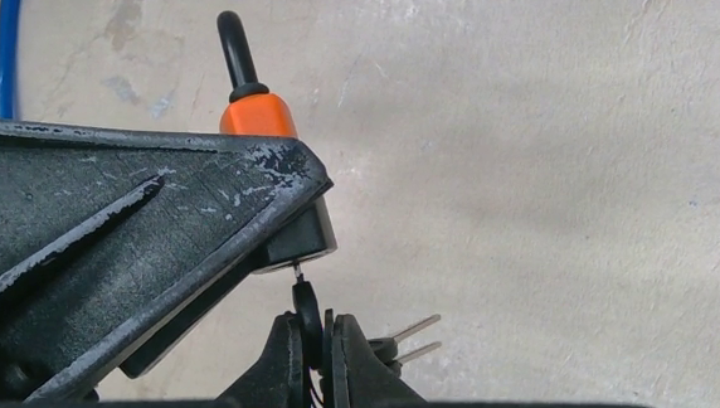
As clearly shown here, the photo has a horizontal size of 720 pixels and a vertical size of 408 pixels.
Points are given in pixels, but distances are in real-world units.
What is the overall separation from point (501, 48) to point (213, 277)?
0.200 meters

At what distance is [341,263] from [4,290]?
21.6 centimetres

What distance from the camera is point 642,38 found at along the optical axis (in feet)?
0.776

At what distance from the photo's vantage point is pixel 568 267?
0.825ft

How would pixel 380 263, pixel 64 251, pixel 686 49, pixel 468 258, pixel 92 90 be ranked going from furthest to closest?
pixel 92 90, pixel 380 263, pixel 468 258, pixel 686 49, pixel 64 251

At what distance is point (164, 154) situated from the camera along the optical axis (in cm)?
11.7

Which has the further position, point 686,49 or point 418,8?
point 418,8

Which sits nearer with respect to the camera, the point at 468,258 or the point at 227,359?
the point at 468,258

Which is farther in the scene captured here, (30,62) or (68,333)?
(30,62)

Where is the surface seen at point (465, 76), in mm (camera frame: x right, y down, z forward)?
(50, -62, 270)

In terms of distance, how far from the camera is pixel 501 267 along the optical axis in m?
0.265

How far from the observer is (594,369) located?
24.7 cm

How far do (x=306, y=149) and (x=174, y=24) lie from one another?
10.89 inches

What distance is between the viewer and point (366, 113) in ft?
0.965

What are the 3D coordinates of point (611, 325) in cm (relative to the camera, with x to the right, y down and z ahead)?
(11.0, 5.4, 24.4)

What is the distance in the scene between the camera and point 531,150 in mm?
257

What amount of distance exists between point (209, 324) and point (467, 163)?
0.196m

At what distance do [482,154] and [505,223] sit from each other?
0.035 meters

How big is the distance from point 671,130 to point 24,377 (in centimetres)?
24.2

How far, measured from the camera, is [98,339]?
10.5 cm

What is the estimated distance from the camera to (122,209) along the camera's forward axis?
0.110m

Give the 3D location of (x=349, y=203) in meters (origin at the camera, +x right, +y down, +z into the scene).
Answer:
(-0.006, 0.000, 0.301)

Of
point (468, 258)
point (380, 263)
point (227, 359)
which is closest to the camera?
point (468, 258)
